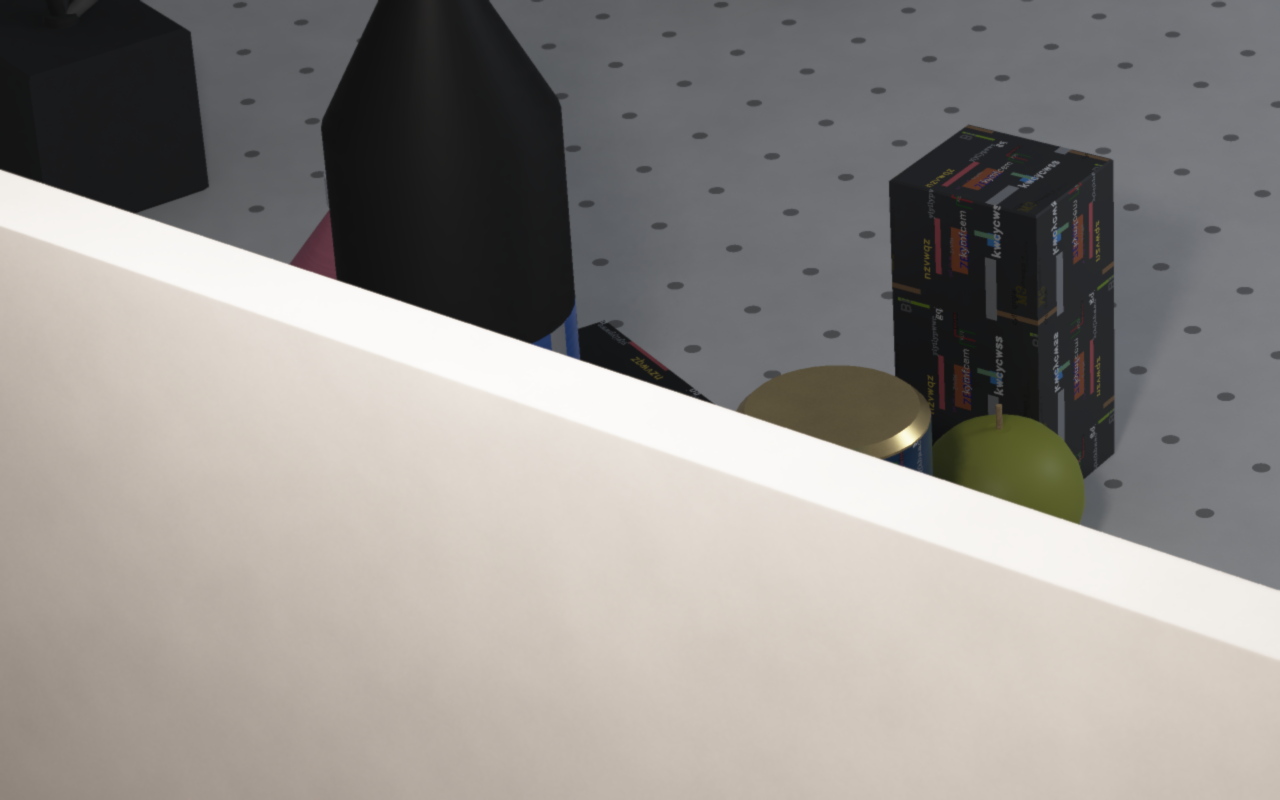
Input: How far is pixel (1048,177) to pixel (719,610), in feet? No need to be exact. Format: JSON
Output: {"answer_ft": 3}
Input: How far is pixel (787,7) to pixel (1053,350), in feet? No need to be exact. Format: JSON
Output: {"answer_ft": 2}
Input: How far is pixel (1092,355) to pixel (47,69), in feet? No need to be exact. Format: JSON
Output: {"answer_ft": 2}
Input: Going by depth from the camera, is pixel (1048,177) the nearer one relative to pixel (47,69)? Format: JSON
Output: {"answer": true}
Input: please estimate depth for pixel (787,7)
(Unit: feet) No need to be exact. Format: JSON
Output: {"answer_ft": 7}
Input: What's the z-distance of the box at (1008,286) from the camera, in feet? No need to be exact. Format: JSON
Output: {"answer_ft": 6}
